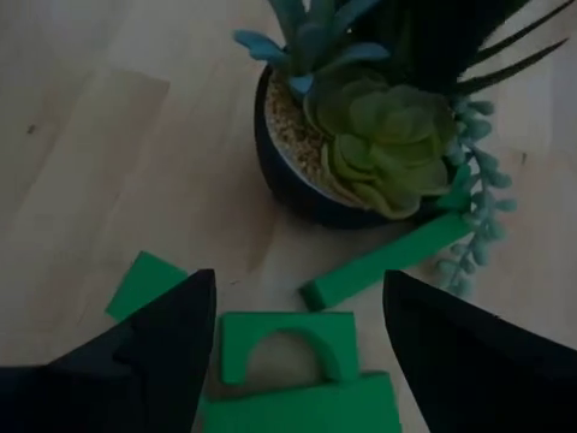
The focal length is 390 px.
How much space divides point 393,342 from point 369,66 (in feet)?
0.340

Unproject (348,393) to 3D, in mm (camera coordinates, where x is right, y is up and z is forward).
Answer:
(27, -80, 176)

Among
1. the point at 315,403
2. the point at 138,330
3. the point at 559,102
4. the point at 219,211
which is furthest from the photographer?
the point at 559,102

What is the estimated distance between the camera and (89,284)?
18.4 centimetres

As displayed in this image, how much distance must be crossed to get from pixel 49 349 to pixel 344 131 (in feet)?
0.532

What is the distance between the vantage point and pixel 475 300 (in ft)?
0.750

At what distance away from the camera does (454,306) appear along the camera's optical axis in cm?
8.4

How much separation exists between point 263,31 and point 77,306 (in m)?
0.204

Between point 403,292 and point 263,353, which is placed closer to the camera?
point 403,292

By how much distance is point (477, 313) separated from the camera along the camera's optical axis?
8.0 cm

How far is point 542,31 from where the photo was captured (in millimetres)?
328

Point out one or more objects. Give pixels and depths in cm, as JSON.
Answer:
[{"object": "long stick", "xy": [385, 260], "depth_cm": 20.1}, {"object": "arch block", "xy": [289, 349], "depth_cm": 19.4}]

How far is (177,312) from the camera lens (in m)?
0.076

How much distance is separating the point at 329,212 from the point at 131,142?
122 mm

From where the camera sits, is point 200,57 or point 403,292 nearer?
point 403,292

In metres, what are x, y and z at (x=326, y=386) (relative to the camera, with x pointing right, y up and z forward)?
(0.017, -0.077, 0.175)

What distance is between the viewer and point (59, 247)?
0.611 ft

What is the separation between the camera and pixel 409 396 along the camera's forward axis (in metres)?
0.200
